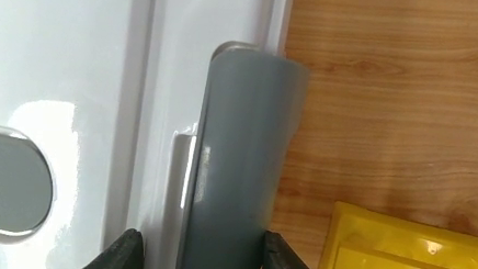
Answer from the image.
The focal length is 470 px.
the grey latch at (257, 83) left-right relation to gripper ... right
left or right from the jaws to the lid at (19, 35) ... left
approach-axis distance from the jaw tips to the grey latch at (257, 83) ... 2 cm
